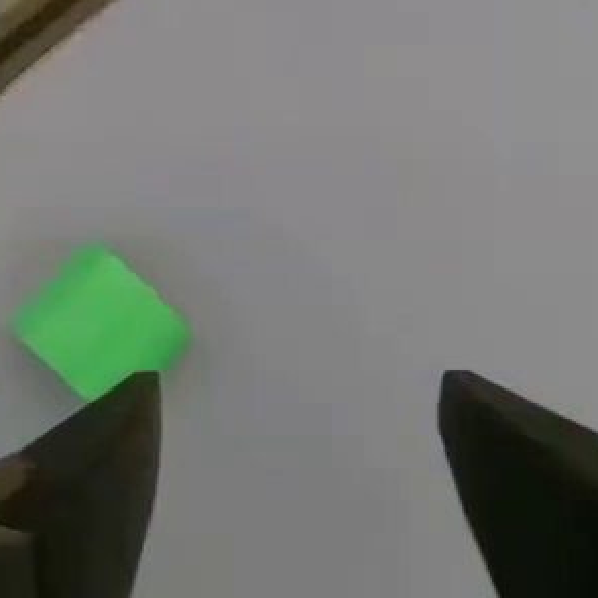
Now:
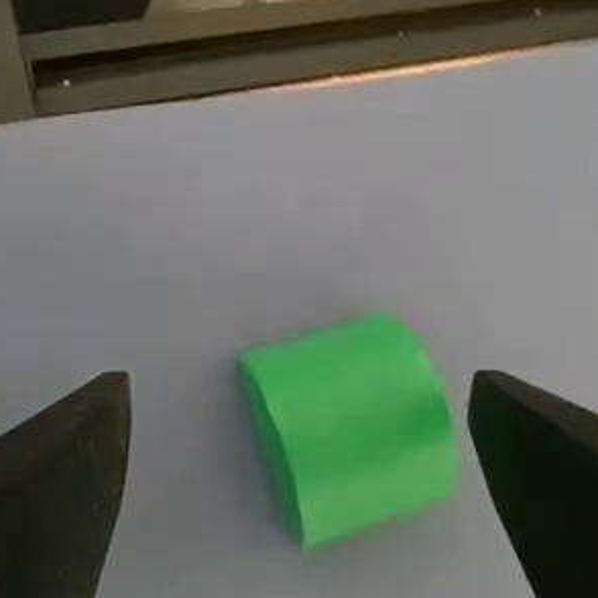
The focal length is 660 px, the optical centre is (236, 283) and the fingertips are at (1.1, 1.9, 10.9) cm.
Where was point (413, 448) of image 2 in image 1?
[132, 324]
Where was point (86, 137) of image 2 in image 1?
out of view
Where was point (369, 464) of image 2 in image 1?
[113, 347]
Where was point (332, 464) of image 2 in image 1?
[89, 359]
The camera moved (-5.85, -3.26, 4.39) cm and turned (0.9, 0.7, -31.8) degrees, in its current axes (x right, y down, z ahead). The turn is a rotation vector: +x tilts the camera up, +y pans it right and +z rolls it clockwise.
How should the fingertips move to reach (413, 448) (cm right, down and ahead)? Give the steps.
Match in image 1: (132, 324)
Lens distortion: small
Corrected for the turn = (132, 324) rotated by (-0.9, -0.7, 31.8) degrees = (115, 271)
Parallax in x = 115 − 413 = -298 px
Pixels from centre = 115 − 236 = -121 px
Depth = (focal length × move right − pixels from centre × move ahead) ÷ parallax = (660 × (-5.85) − (-121) × 4.39) ÷ (-298) = (-3861 − (-531.19)) ÷ (-298) = -3329.81 ÷ (-298) = 11.2 cm
Right of the camera = (x − centre x) × depth ÷ focal length = (413 − 236) × 11.2 ÷ 660 = 3.0 cm
Down from the camera = (y − centre y) × depth ÷ focal length = (448 − 283) × 11.2 ÷ 660 = 2.8 cm
Offset = (right, down, depth) − fingertips = (3.0, 2.8, 11.2) − (1.1, 1.9, 10.9) = (1.9, 0.9, 0.3) cm
Between the fingers? yes
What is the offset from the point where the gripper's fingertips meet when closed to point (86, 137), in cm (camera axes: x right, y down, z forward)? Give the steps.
Match in image 1: out of view, so can't triangulate
Depth ≈ 13.7 cm
Right of the camera = (x − centre x) × depth ÷ focal length = (86 − 236) × 13.7 ÷ 660 = -3.1 cm
Down from the camera = (y − centre y) × depth ÷ focal length = (137 − 283) × 13.7 ÷ 660 = -3.0 cm
Offset = (right, down, depth) − fingertips = (-3.1, -3.0, 13.7) − (1.1, 1.9, 10.9) = (-4.2, -4.9, 2.8) cm
Between the fingers? no
